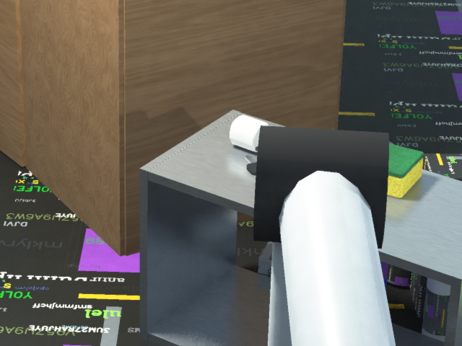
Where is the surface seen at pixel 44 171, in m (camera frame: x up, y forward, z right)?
(0.002, 2.294, -0.278)

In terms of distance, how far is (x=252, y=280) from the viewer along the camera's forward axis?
81.22 inches

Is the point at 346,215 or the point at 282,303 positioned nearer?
the point at 346,215

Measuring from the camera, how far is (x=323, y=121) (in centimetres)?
222.5

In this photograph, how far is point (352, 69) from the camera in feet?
8.902

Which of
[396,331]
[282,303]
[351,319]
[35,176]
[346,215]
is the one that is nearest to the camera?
[351,319]

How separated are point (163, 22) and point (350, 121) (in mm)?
610

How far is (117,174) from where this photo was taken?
6.811ft

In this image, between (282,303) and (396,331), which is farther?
(396,331)

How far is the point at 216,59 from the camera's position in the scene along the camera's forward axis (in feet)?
6.800

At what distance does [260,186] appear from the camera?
4.450 feet

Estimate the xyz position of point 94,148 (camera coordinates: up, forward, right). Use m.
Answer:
(0.034, 2.119, -0.187)

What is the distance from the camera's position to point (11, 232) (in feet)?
7.151

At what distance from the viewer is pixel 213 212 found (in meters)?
2.001

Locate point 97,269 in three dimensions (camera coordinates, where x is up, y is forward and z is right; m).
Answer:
(-0.131, 2.099, -0.181)

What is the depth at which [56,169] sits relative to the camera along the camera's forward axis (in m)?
2.251

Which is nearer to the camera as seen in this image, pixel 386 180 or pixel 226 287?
pixel 386 180

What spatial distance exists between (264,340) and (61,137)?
0.473m

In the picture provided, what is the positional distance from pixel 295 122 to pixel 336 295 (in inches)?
39.16

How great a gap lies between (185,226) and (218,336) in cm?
14.5

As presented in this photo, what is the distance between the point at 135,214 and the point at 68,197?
16.7 cm

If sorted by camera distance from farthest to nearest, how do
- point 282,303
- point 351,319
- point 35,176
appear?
point 35,176 > point 282,303 > point 351,319

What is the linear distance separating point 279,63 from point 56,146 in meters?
0.352
